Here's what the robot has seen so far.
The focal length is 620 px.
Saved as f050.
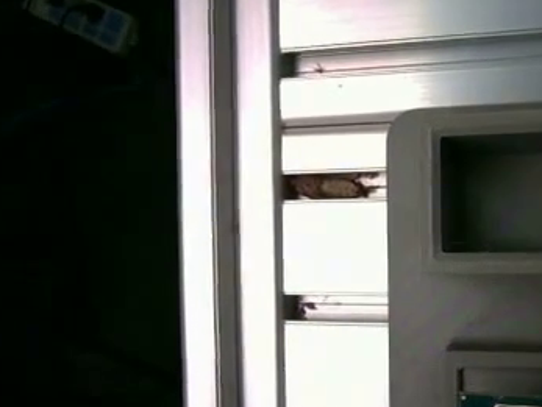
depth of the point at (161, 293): 41.7 inches
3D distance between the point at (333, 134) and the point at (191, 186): 2.0 inches
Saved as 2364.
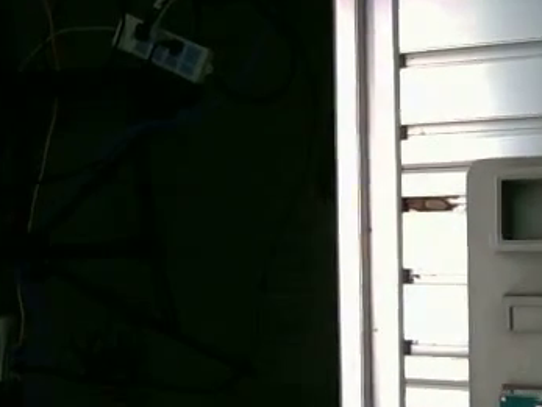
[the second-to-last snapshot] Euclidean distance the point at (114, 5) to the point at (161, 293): 19.6 inches
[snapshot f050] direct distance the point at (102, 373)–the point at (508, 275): 40.5 inches
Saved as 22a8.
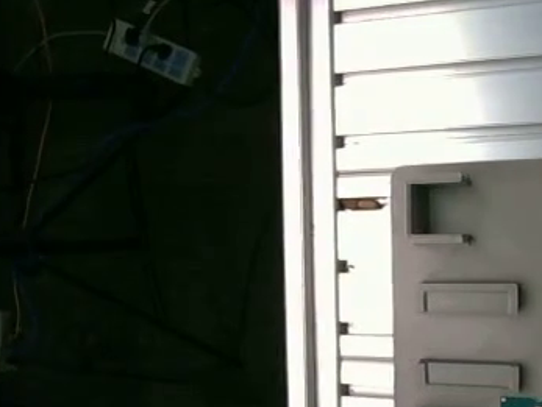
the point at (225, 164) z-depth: 49.5 inches
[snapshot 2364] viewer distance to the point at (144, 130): 50.9 inches
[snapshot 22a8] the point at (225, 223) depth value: 49.2 inches
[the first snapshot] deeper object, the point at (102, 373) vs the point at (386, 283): The point at (102, 373)
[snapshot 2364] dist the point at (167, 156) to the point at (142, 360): 16.2 inches
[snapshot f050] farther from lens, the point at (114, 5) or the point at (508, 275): The point at (114, 5)
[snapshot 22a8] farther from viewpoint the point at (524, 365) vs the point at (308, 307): The point at (308, 307)
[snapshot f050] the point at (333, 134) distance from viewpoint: 7.8 inches
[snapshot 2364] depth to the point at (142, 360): 49.8 inches
